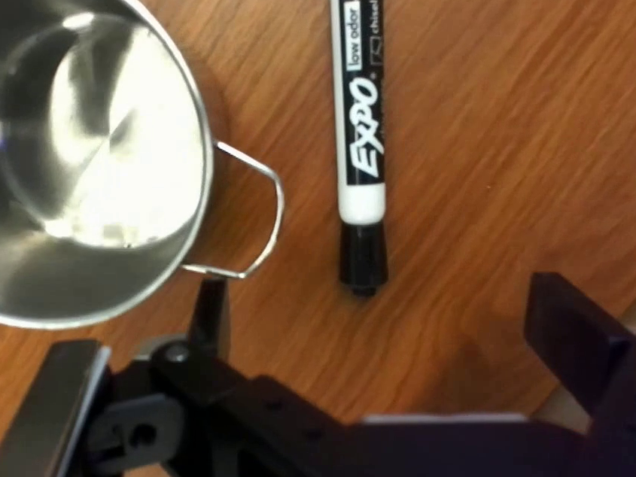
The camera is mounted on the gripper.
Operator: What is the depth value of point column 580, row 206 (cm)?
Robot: Roughly 21.5 cm
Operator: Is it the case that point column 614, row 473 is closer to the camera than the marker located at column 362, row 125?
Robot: Yes
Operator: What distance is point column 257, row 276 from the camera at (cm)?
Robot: Roughly 21.7 cm
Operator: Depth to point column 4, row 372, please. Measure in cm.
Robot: Roughly 22.2 cm
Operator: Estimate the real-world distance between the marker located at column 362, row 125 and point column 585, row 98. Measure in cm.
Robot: Roughly 8.4 cm
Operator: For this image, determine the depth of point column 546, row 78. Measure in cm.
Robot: Roughly 20.4 cm
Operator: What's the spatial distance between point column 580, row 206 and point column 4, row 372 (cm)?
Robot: Roughly 23.8 cm
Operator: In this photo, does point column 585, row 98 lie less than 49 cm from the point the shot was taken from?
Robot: Yes
